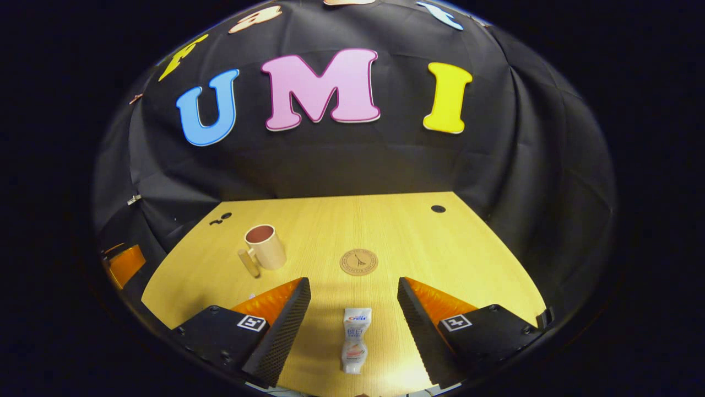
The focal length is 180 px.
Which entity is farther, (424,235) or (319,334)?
(424,235)

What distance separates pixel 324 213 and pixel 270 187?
0.258 metres

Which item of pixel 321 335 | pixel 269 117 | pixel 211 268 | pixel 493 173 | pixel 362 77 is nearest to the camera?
pixel 321 335

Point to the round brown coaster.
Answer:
(358,261)

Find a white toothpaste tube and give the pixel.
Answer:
[355, 339]

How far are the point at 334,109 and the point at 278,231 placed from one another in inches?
17.57

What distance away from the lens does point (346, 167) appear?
589mm

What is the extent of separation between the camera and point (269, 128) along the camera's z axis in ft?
1.533

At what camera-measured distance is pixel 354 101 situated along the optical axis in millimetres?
436

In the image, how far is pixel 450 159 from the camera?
21.91 inches

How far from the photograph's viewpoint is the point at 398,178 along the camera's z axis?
61.8 cm

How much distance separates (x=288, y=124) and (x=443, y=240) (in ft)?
1.906

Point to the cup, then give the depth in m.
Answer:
(264,248), 0.317 m

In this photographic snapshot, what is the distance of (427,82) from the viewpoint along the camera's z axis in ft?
1.271

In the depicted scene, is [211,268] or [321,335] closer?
[321,335]

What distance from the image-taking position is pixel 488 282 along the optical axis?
25.8 centimetres

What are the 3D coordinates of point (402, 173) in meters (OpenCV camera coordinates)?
(0.176, -0.122, 0.604)

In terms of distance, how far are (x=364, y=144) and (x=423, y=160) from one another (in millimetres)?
218

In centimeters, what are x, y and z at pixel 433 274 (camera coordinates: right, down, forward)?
(16.9, 16.8, 31.8)

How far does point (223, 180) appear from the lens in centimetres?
59.6
